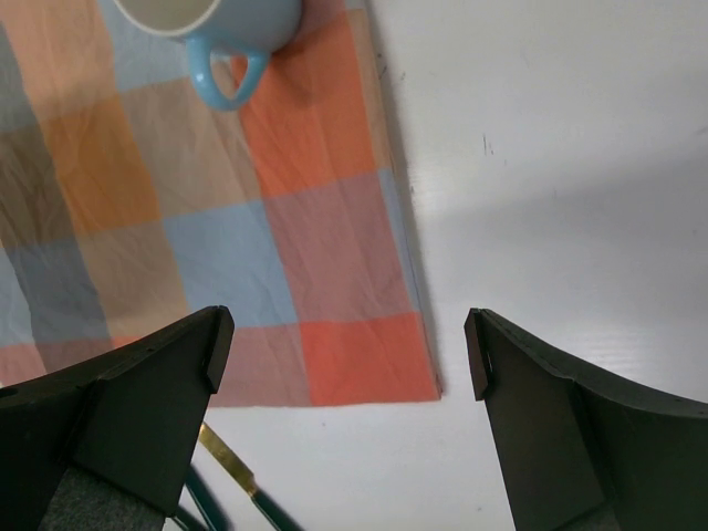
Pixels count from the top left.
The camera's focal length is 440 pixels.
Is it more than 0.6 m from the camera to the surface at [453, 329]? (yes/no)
No.
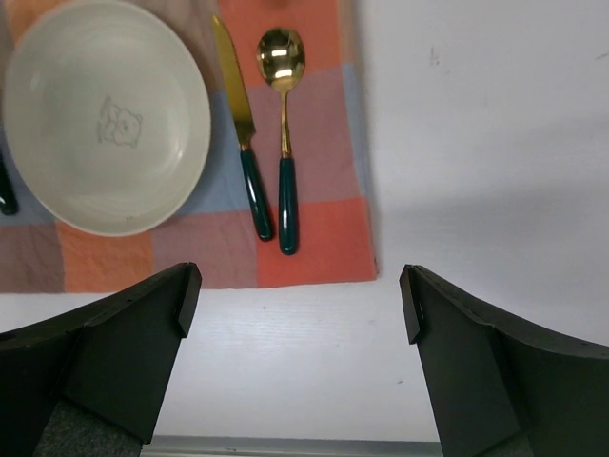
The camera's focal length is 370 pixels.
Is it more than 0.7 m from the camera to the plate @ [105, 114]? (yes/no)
No.
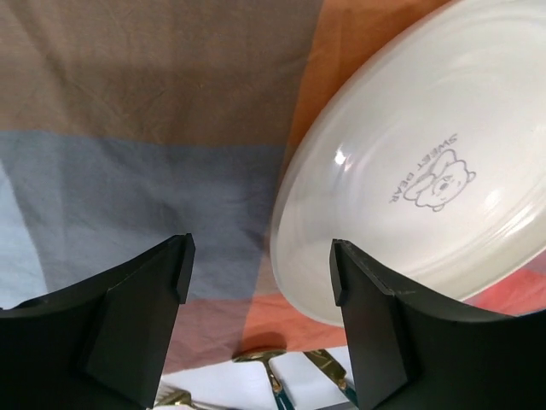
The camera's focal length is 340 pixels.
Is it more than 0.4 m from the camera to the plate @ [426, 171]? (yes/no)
No.
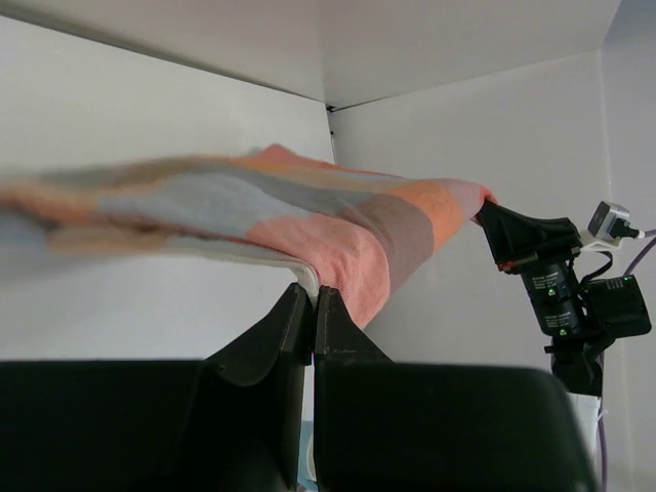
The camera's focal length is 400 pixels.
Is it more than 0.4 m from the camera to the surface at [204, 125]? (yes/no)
Yes.
